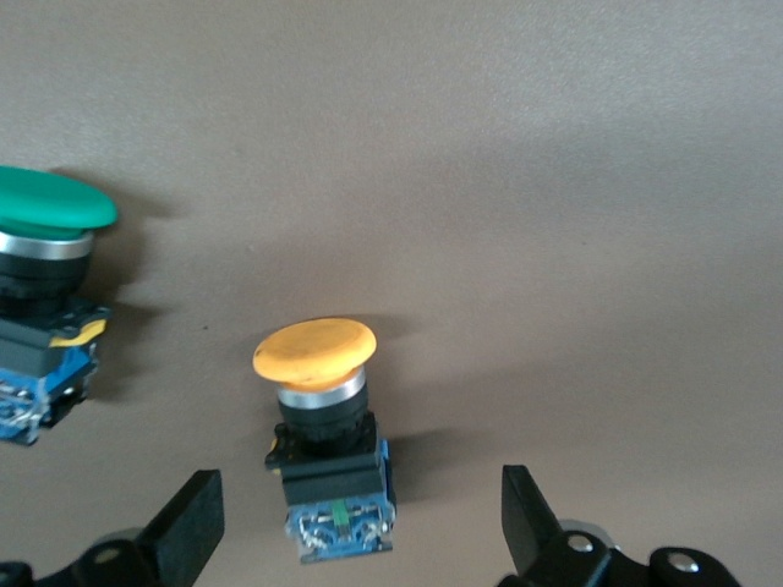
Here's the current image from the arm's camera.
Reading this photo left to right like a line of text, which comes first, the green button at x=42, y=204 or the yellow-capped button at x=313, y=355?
The green button
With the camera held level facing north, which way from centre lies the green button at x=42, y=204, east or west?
West
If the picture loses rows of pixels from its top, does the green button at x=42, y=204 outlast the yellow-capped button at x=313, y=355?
No
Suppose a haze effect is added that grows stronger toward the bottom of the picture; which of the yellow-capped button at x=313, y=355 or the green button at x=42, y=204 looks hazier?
The yellow-capped button
